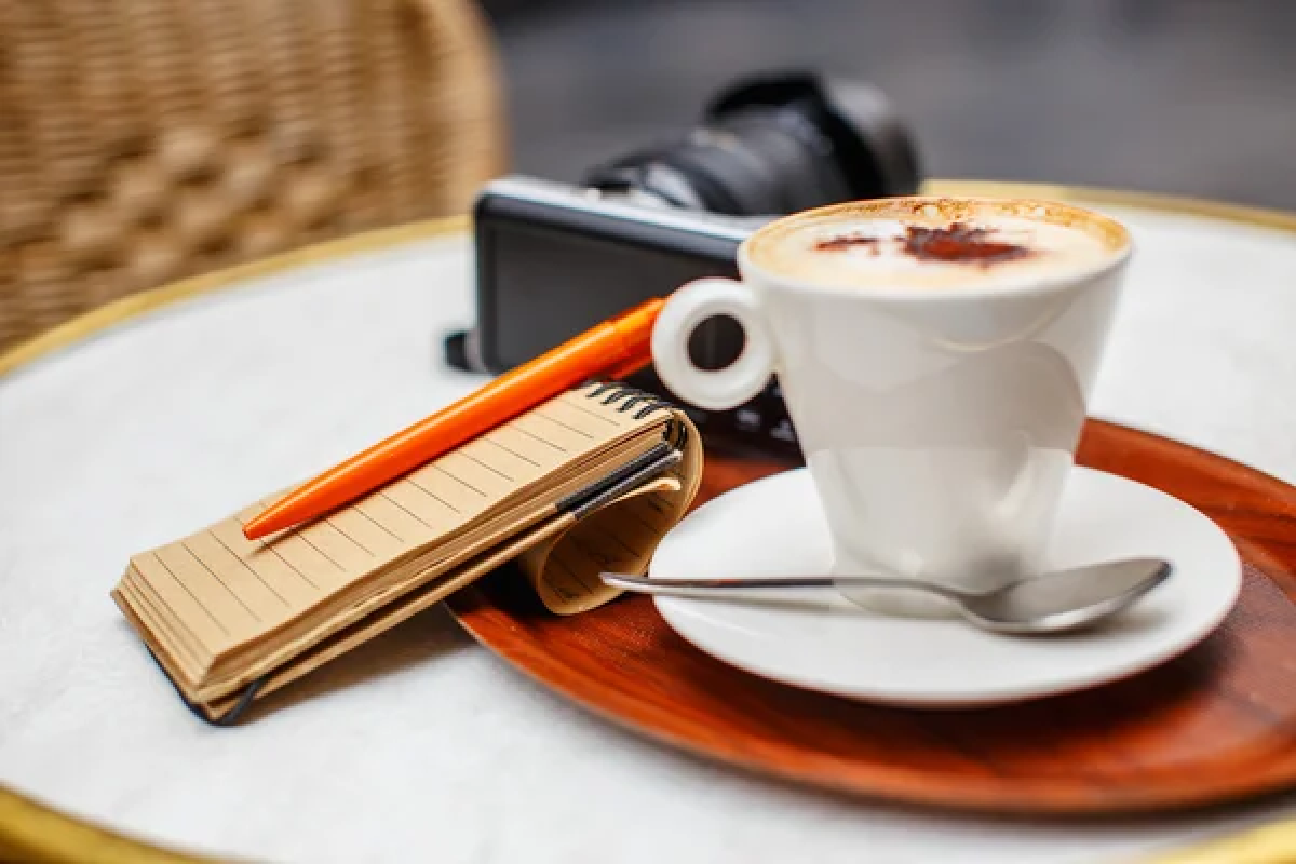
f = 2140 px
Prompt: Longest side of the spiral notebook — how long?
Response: approximately 5.6 in

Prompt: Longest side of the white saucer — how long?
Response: approximately 5.2 in

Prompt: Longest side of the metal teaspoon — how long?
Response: approximately 5.0 in

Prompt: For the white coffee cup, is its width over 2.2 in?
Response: yes

